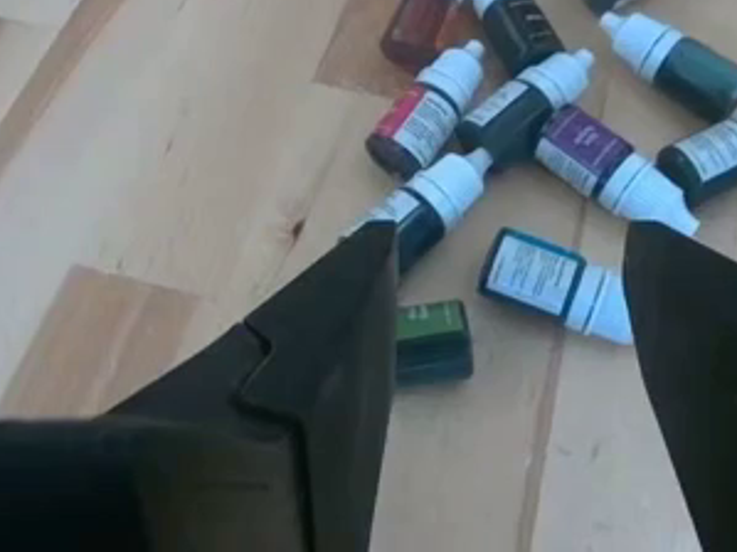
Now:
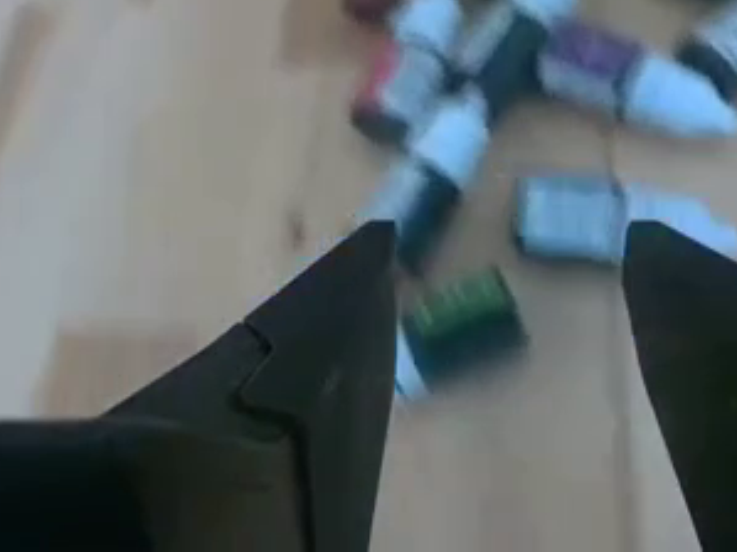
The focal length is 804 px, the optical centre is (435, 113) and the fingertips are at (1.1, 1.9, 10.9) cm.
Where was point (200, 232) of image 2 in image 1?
[213, 211]
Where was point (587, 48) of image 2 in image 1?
[582, 131]
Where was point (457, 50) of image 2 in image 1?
[471, 106]
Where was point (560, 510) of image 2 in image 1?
[467, 523]
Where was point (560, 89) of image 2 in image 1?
[550, 161]
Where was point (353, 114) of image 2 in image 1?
[369, 141]
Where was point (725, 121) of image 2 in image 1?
[683, 225]
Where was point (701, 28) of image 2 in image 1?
[682, 140]
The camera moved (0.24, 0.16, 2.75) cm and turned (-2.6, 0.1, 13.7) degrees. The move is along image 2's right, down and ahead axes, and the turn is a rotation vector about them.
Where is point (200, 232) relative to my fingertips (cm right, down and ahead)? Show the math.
In image 1: (213, 211)
Lens distortion: small
With the camera's turn undone = (213, 211) rotated by (2.6, -0.1, -13.7) degrees = (238, 224)
Disparity in x = 238 - 200 = 38 px
Pixels from centre = 238 - 435 = -197 px
Depth = (focal length * move right - pixels from centre * move ahead) / disparity = (804 * 0.24 - (-197) * 2.75) / 38 = (192.96 - (-541.75)) / 38 = 734.71 / 38 = 19.3 cm
Right of the camera = (x - centre x) * depth / focal length = (200 - 435) * 19.3 / 804 = -5.6 cm
Down from the camera = (y - centre y) * depth / focal length = (232 - 113) * 19.3 / 804 = 2.9 cm
From the fingertips = (right, down, depth) - fingertips = (-5.6, 2.9, 19.3) - (1.1, 1.9, 10.9) = (-6.7, 1.0, 8.4) cm
Between the fingers? no
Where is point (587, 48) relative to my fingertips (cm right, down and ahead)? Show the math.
In image 1: (582, 131)
Lens distortion: small, but the point shifts too little to triangulate reliably
Depth by eye: about 19.1 cm
Right of the camera = (x - centre x) * depth / focal length = (587 - 435) * 19.1 / 804 = 3.6 cm
Down from the camera = (y - centre y) * depth / focal length = (48 - 113) * 19.1 / 804 = -1.5 cm
From the fingertips = (right, down, depth) - fingertips = (3.6, -1.5, 19.1) - (1.1, 1.9, 10.9) = (2.5, -3.4, 8.2) cm
Between the fingers? no
